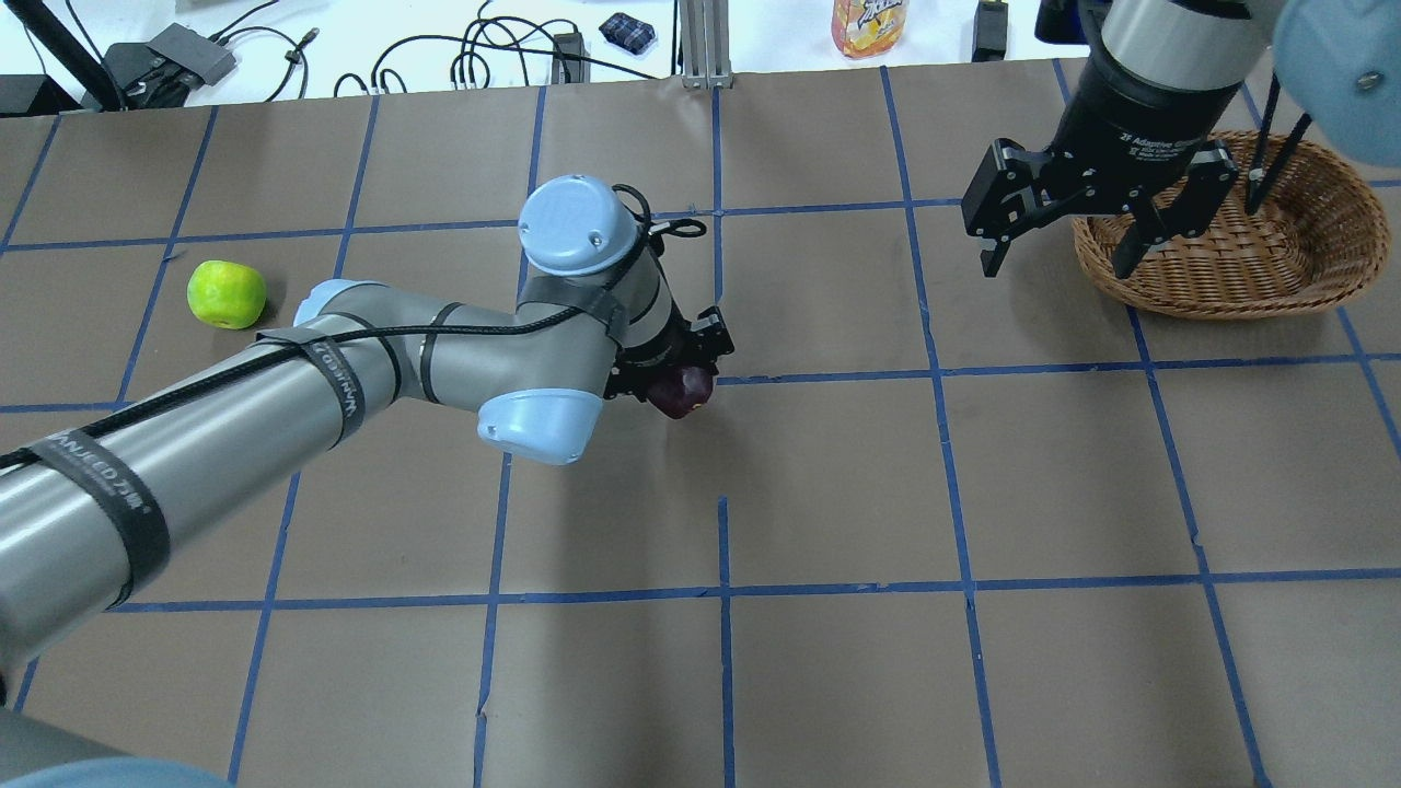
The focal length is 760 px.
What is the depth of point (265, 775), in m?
0.740
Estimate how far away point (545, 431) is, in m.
0.500
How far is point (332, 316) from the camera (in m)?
0.500
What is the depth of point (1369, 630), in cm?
74.1
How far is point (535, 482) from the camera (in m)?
0.841
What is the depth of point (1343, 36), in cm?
24.3
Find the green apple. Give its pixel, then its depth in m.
(231, 296), 0.900 m
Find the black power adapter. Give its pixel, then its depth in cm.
(571, 60), 117.7 cm
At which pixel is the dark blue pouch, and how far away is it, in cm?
(629, 34), 120.6 cm
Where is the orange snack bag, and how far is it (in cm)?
(859, 27), 114.8 cm
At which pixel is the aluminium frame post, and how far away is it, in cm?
(704, 24), 97.3 cm
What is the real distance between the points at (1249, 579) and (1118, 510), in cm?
13.5
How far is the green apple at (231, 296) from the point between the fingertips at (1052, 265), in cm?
87.9
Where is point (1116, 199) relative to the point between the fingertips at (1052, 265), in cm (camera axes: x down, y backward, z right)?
-2.8, 7.5, 0.6
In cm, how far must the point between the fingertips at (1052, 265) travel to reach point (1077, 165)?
10.8
